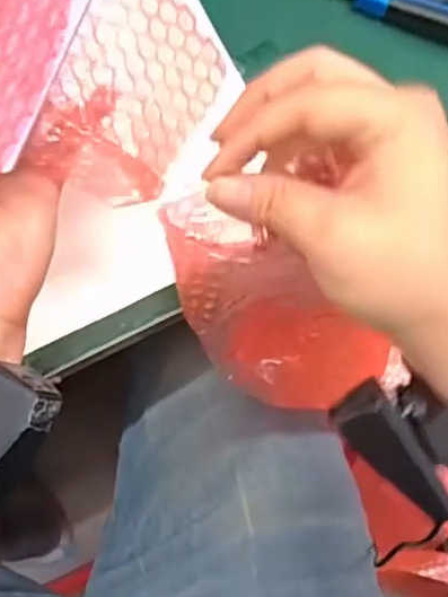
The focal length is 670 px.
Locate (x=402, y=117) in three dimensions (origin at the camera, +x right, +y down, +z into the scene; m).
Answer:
(0.063, -0.062, 0.275)

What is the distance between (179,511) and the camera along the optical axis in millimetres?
495

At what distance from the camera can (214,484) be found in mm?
490

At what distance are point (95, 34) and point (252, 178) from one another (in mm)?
96

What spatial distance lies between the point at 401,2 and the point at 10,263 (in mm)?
291

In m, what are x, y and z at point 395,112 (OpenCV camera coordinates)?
(0.060, -0.064, 0.276)

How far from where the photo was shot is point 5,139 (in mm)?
256

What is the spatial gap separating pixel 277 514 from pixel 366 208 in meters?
0.25

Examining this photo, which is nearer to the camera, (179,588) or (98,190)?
(98,190)

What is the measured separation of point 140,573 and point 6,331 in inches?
10.83

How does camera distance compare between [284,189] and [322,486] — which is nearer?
[284,189]

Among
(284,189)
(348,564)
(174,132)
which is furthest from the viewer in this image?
(348,564)

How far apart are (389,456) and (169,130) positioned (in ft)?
0.60

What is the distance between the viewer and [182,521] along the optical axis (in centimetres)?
48.9

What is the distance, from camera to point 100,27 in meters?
0.32

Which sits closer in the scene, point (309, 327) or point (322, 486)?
point (309, 327)

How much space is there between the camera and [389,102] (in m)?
0.28

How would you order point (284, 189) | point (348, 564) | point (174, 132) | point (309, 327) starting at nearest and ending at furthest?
point (284, 189)
point (174, 132)
point (309, 327)
point (348, 564)

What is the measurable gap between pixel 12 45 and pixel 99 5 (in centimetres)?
7.0

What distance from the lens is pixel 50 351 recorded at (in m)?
0.36

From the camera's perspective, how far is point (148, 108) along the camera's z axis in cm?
33.2

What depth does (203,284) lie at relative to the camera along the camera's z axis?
1.139 ft

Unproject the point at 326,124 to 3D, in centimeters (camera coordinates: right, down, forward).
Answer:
(3.7, -6.2, 28.2)
